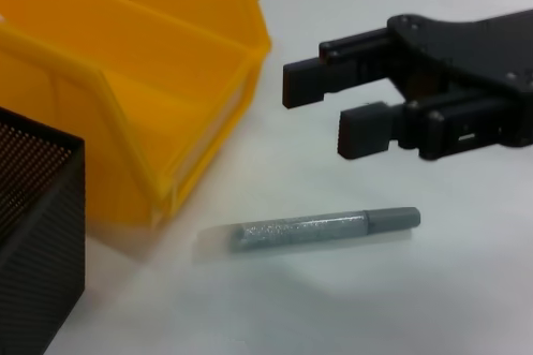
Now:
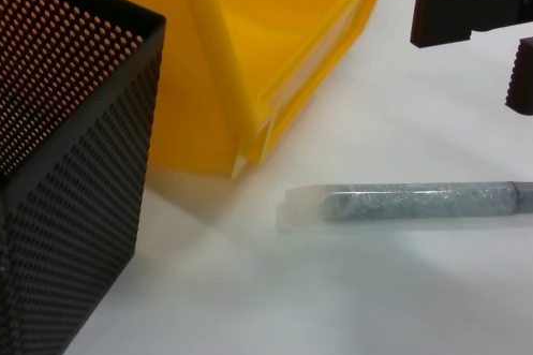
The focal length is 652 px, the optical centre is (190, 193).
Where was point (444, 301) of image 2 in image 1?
[314, 305]
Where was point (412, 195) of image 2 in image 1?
[289, 228]
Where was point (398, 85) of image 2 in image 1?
[285, 138]
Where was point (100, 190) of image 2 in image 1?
[51, 253]
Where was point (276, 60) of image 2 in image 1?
[189, 126]
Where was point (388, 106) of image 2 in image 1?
[277, 157]
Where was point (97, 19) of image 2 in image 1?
[40, 140]
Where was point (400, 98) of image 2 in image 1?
[287, 149]
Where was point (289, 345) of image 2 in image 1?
[200, 347]
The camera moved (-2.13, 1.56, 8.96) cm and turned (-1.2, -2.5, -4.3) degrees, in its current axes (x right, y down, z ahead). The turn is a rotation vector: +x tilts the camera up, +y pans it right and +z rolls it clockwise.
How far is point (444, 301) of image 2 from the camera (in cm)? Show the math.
In image 1: (314, 305)
Lens distortion: small
With the camera's turn undone = (314, 305) rotated by (1.2, 2.5, 4.3) degrees = (335, 302)
Shift in x = 335 − 444 = -109 px
Pixels from centre = 335 − 190 = 145 px
Depth = (focal length × move right − pixels from centre × move ahead) ÷ shift = (652 × (-2.13) − 145 × 8.96) ÷ (-109) = (-1388.76 − 1299.2) ÷ (-109) = -2687.96 ÷ (-109) = 24.7 cm
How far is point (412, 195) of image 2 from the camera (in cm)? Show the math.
In image 1: (289, 228)
Lens distortion: small
With the camera's turn undone = (289, 228) rotated by (1.2, 2.5, 4.3) degrees = (316, 223)
Shift in x = 316 − 412 = -96 px
Pixels from centre = 316 − 190 = 126 px
Depth = (focal length × move right − pixels from centre × move ahead) ÷ shift = (652 × (-2.13) − 126 × 8.96) ÷ (-96) = (-1388.76 − 1128.96) ÷ (-96) = -2517.72 ÷ (-96) = 26.2 cm
